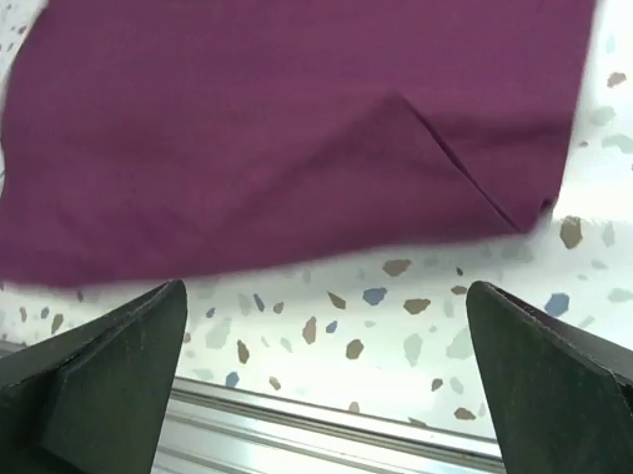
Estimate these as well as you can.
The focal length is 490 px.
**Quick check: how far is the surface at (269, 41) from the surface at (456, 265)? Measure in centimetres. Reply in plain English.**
Straight-line distance, the surface at (269, 41) to the surface at (456, 265): 25.2 centimetres.

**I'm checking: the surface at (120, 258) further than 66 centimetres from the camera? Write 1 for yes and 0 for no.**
0

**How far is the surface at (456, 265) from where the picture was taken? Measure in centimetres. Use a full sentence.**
Seen from the camera, the surface at (456, 265) lies at a depth of 32.4 centimetres.

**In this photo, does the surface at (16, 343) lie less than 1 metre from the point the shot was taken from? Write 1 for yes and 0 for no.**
1

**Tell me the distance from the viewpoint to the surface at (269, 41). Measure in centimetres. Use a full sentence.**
Looking through the camera, the surface at (269, 41) is about 42.5 centimetres away.

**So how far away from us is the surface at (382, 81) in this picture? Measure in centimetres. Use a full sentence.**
From the viewpoint of this photo, the surface at (382, 81) is 36.6 centimetres away.

